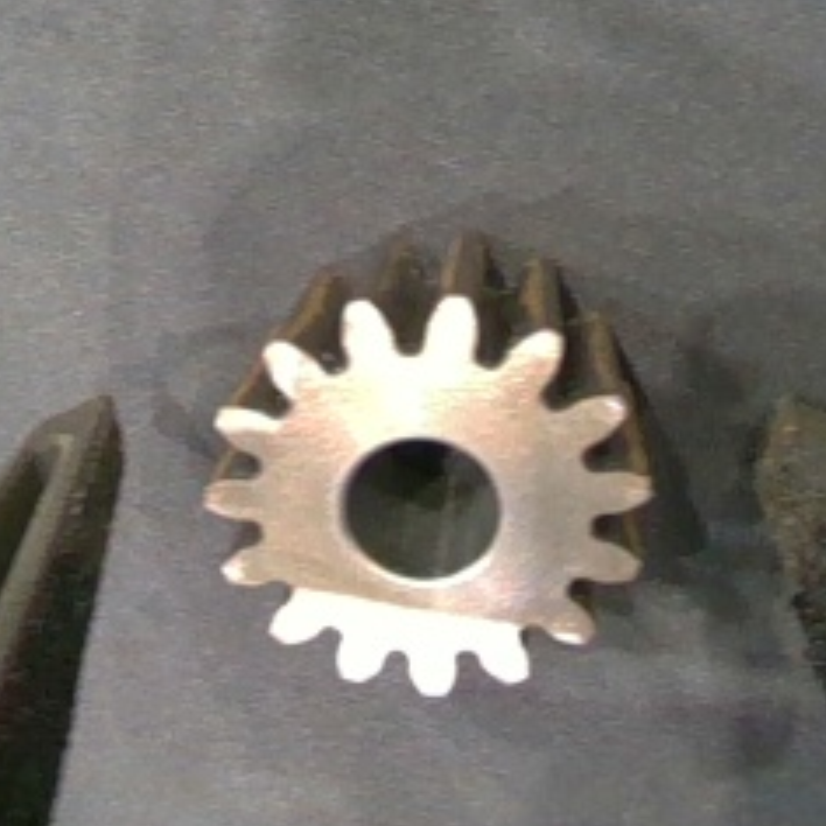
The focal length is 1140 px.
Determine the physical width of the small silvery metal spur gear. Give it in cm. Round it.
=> 4
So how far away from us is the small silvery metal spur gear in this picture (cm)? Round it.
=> 11
